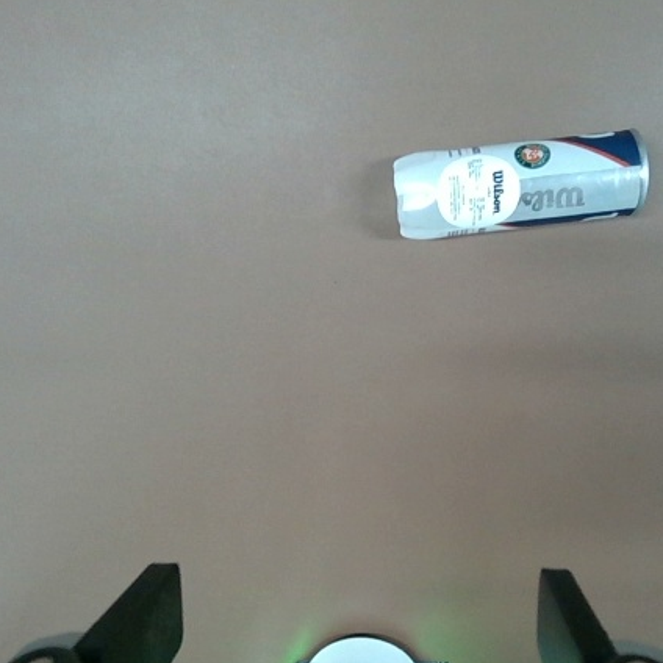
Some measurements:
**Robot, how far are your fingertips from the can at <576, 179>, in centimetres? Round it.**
The gap is 44 centimetres.

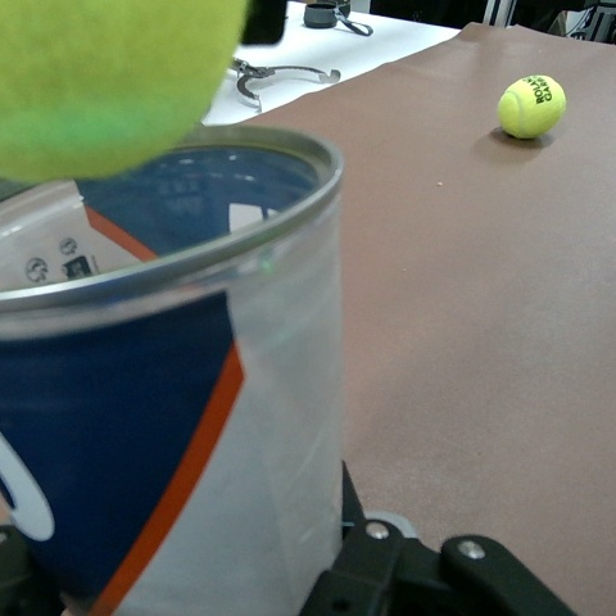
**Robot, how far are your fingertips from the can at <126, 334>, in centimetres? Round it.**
The gap is 12 centimetres.

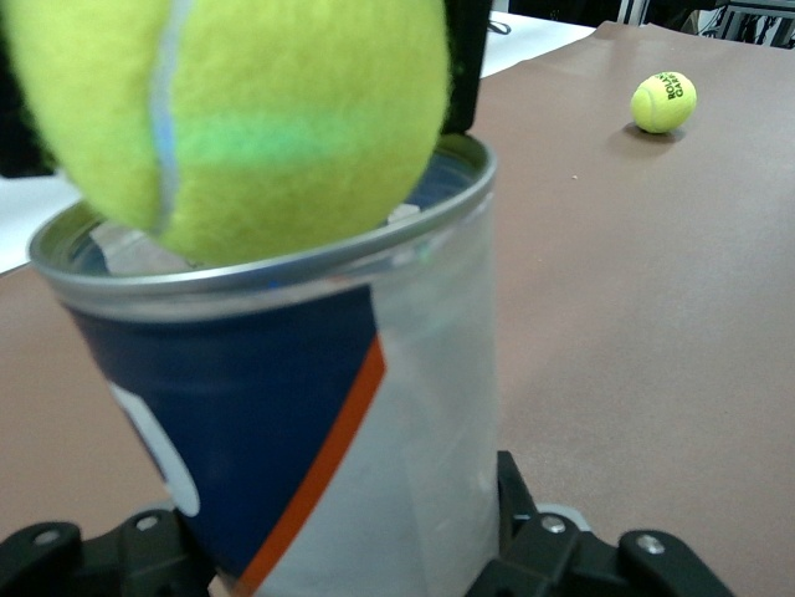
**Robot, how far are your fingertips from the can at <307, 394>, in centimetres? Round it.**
The gap is 10 centimetres.

